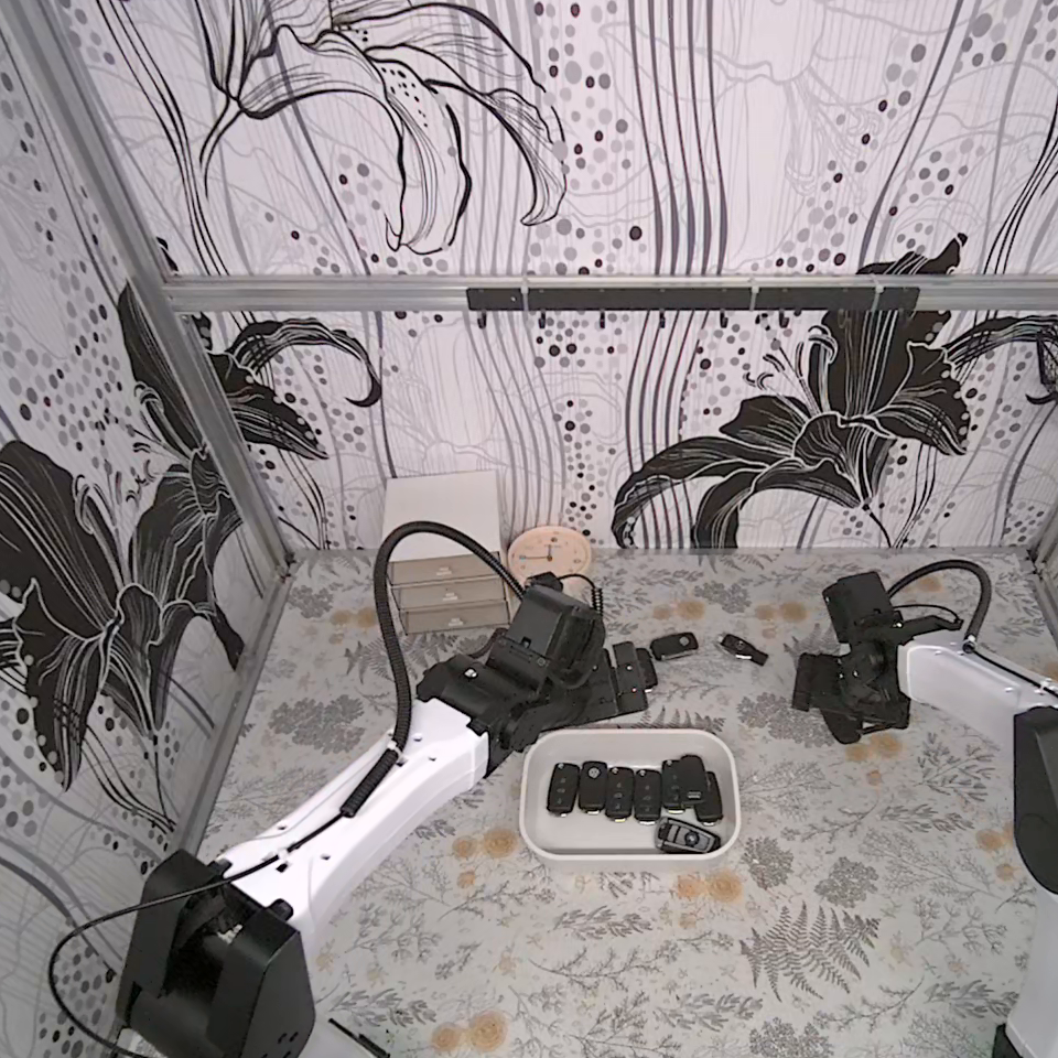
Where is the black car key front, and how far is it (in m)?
(618, 783), 0.968 m
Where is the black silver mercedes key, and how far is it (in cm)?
(736, 645), 110.7 cm
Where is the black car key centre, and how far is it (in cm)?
(647, 788), 96.0 cm
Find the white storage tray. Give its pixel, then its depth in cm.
(582, 834), 94.3 cm
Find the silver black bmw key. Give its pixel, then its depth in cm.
(673, 834), 92.7 cm
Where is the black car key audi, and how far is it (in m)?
(684, 777), 0.967 m
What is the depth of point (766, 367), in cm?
104.0
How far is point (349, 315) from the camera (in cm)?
97.9
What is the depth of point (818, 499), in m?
1.20
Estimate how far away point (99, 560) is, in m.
0.85
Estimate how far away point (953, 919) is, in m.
0.88
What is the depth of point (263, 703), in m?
1.06
